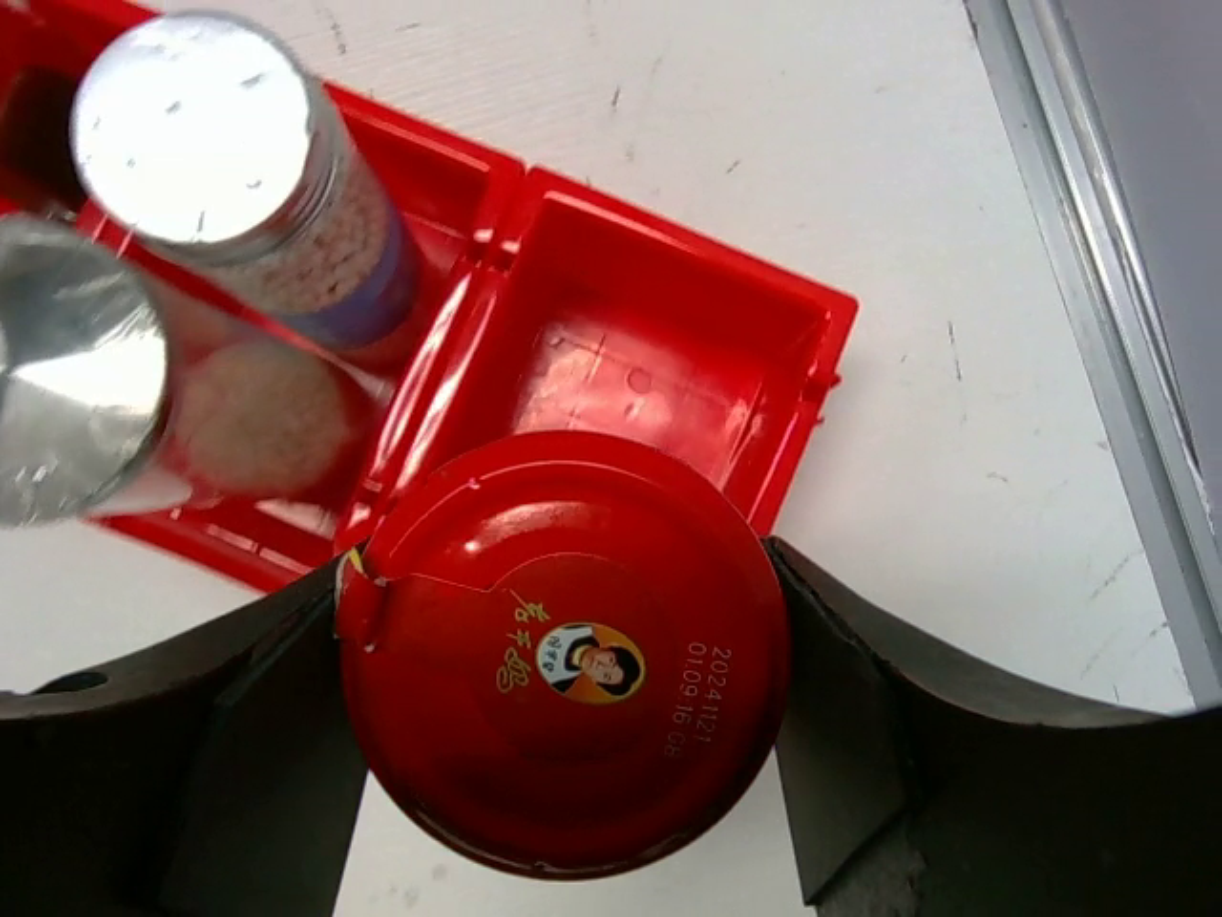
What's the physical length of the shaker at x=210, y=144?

4.6 in

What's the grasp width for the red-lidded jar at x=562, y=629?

2.5 in

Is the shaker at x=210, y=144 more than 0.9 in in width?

yep

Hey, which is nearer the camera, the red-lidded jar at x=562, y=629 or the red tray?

the red-lidded jar

